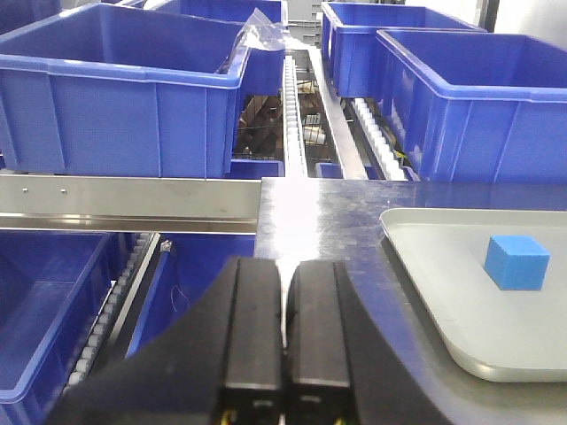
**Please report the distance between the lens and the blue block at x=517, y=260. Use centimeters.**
~36.7 cm

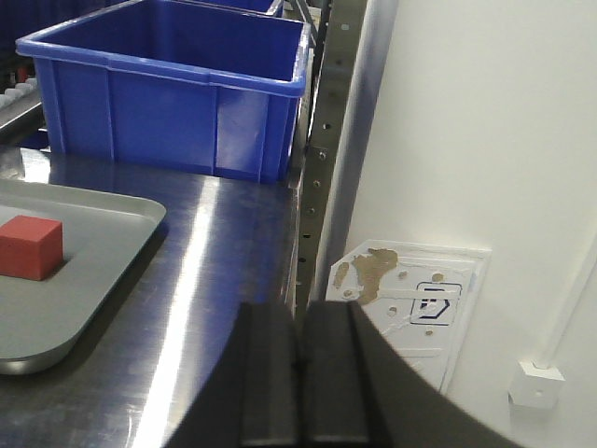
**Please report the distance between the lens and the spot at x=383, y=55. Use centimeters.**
~77.0 cm

